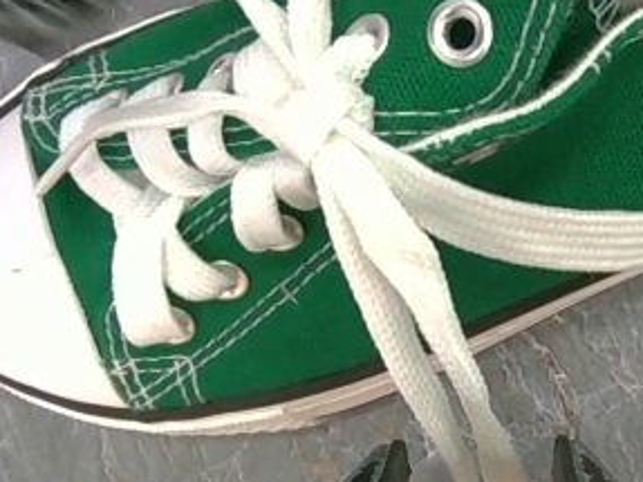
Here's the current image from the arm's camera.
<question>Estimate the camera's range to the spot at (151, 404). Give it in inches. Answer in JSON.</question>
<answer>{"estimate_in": 8.0}</answer>
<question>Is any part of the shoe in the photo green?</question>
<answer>Yes, it is.</answer>
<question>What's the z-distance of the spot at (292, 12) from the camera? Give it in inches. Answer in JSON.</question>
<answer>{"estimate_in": 5.3}</answer>
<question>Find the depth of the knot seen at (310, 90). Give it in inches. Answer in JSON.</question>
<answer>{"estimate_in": 5.2}</answer>
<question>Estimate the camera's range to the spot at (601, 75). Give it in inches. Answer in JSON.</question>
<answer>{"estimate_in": 5.6}</answer>
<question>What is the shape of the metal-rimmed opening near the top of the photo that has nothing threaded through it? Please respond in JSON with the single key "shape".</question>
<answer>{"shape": "round"}</answer>
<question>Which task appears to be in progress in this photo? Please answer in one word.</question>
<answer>Tying</answer>
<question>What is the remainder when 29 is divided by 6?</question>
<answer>The remainder is 5.</answer>
